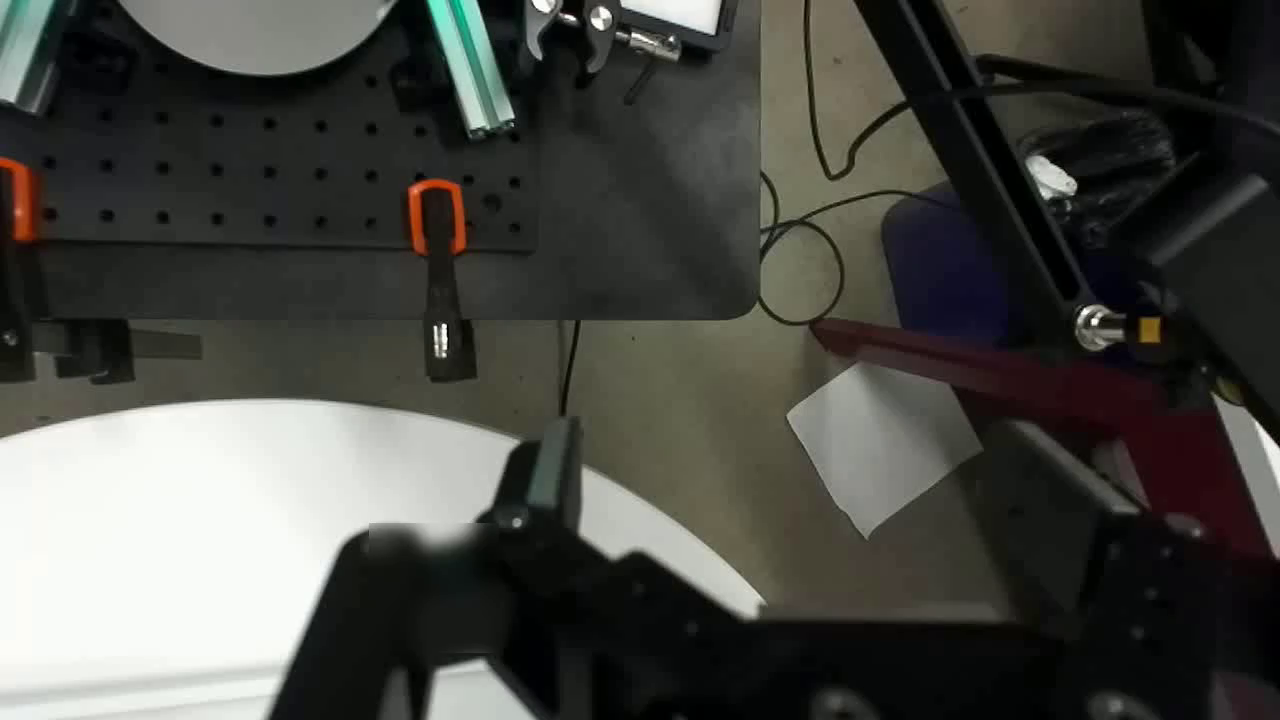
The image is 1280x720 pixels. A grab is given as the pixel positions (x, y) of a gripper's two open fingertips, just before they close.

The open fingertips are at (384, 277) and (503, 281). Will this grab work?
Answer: Yes

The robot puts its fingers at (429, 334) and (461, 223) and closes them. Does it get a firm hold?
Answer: No

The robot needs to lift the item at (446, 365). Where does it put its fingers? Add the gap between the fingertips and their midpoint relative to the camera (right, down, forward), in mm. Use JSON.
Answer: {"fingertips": [[409, 281], [478, 278]], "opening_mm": 37, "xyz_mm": [-107, -44, 402]}

